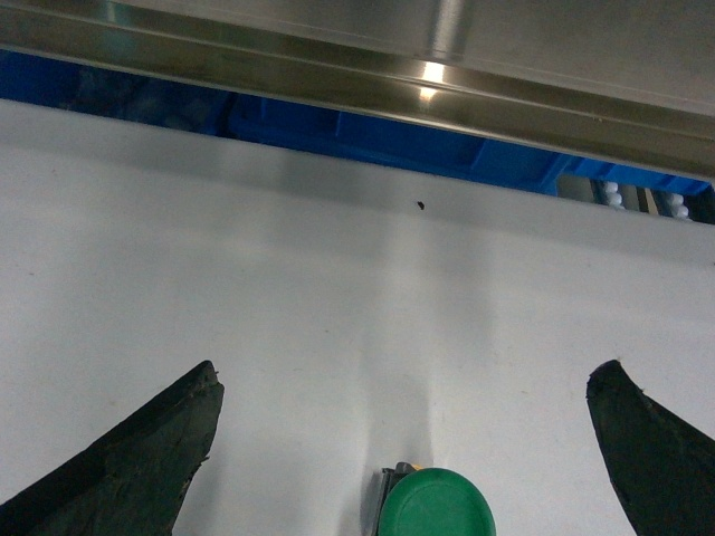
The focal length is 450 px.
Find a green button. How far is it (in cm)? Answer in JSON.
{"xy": [436, 504], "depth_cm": 13.9}
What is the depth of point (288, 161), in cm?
28.6
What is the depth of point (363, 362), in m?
0.235
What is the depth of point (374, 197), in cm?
28.1
